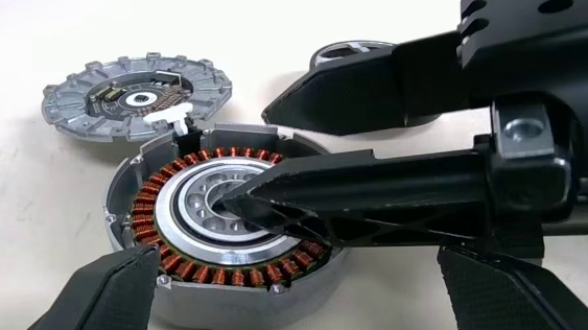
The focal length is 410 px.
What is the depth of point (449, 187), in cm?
9.6
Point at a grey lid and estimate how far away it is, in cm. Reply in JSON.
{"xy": [151, 79], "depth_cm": 22.9}
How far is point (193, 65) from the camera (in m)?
0.237
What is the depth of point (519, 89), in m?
0.086
